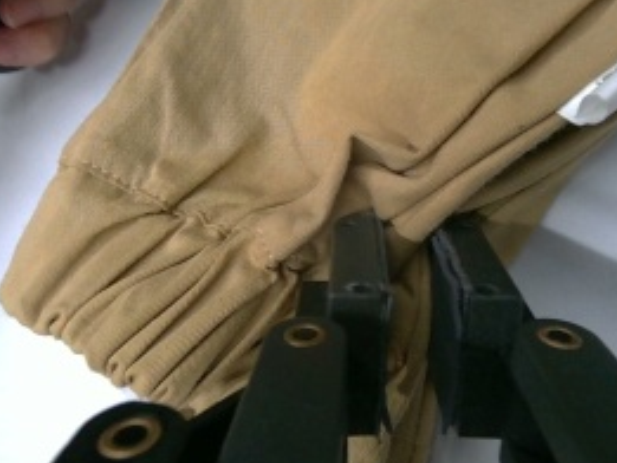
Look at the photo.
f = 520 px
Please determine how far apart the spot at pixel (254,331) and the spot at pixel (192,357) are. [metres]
Roughly 0.012 metres.
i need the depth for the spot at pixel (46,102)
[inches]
The camera is 8.6 inches from the spot at pixel (46,102).
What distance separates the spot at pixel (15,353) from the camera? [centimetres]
Somewhere near 18.4 centimetres.
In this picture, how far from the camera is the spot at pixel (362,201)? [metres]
That's 0.108 metres.
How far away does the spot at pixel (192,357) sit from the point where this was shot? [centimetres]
Estimated at 9.6 centimetres.
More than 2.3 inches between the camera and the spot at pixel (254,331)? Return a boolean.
True
